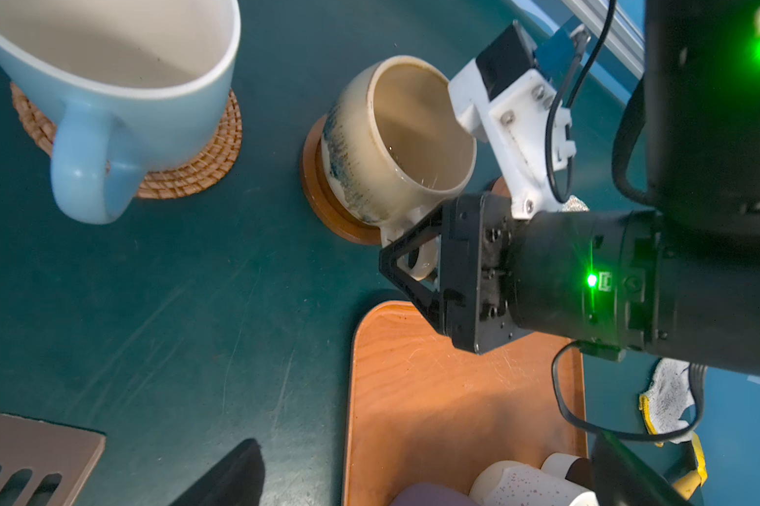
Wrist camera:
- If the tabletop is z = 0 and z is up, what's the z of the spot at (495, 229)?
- 15.3 cm
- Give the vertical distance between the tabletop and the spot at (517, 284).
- 15.6 cm
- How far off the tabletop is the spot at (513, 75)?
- 16.1 cm
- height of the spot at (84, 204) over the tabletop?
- 9.1 cm
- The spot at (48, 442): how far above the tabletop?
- 0.0 cm
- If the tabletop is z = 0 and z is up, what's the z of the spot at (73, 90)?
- 10.5 cm
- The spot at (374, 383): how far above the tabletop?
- 0.0 cm
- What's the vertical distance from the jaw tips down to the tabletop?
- 16.6 cm
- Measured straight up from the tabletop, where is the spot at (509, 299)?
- 15.1 cm
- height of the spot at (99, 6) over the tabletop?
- 5.5 cm
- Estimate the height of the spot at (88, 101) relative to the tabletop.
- 10.1 cm
